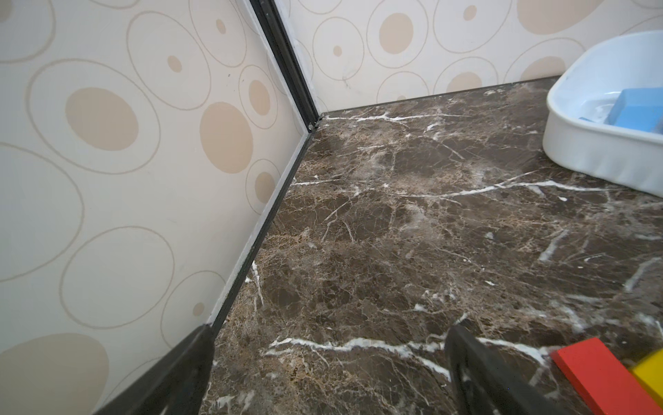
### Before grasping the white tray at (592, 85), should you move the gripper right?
yes

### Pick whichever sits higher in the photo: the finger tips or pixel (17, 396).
the finger tips

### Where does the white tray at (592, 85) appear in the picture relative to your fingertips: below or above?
above

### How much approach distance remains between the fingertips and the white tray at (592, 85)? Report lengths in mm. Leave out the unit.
246

